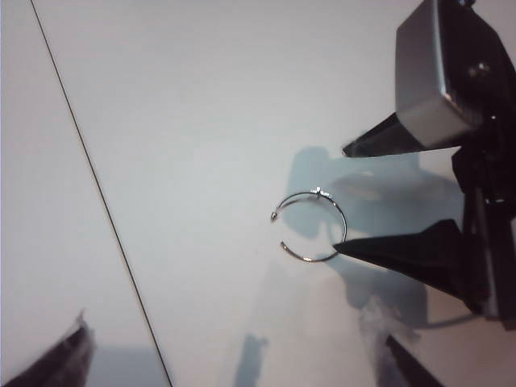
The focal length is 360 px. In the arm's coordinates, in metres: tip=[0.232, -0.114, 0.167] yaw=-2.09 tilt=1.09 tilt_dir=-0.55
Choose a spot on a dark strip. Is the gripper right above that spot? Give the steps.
Dark strip: at (140, 301)
Going straight down, the gripper lands: below the picture
Error right in the picture ≈ -0.060 m
Error up in the picture ≈ 0.049 m
Picture right, in the arm's axes = (cos(yaw), sin(yaw)) = (cos(-2.09), sin(-2.09)) = (-0.496, -0.868)
Picture up, in the arm's axes = (-sin(yaw), cos(yaw)) = (0.868, -0.496)
Move = error right × picture right + error up × picture up = -0.060 × (-0.496, -0.868) + 0.049 × (0.868, -0.496) = (0.072, 0.028) m
New position = tip + move = (0.232, -0.114) + (0.072, 0.028) = (0.304, -0.086) m
Length of the move = √(0.072² + 0.028²) = 0.077 m
Lined up (within 0.02 m)? 0.077 ≥ 0.02, so no
